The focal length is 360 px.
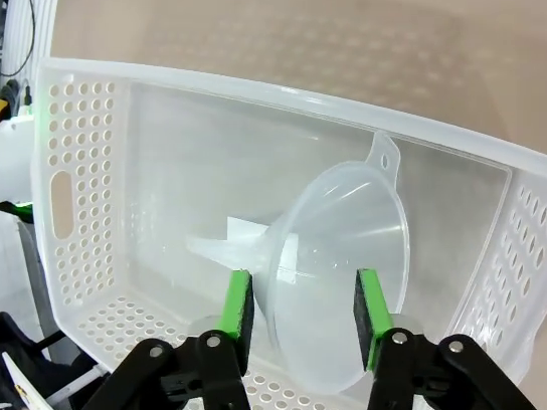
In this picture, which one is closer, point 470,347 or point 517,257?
point 470,347

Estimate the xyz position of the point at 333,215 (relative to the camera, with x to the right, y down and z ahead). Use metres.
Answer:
(0.028, 0.005, 0.171)

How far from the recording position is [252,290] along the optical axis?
0.14m

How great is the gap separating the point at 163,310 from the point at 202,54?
0.687 ft

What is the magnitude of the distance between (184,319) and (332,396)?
5.28 inches

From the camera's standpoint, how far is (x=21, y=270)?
93.51 inches

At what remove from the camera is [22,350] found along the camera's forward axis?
156.7cm

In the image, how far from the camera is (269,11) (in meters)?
0.19

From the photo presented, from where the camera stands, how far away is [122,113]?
10.31 inches

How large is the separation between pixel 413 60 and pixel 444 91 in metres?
0.02

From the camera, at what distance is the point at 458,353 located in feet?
0.29

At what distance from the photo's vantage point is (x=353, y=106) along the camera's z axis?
4.46 inches

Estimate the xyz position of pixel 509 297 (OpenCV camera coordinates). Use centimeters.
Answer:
(9.5, 3.8, 12.3)

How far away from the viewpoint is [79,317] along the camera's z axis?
0.887 feet

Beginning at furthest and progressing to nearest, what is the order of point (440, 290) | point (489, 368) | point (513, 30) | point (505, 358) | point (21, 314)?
point (21, 314) → point (440, 290) → point (513, 30) → point (505, 358) → point (489, 368)

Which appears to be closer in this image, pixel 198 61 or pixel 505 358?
pixel 505 358

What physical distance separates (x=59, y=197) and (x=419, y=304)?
262 millimetres

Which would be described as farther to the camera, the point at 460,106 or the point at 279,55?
the point at 279,55

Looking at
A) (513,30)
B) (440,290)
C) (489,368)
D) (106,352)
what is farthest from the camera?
(106,352)

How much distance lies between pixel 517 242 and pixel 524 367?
2.15 inches

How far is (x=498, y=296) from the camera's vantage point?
138 millimetres

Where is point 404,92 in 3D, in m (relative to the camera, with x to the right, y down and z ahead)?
(0.065, -0.056, 0.169)

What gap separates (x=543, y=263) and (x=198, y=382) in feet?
0.39
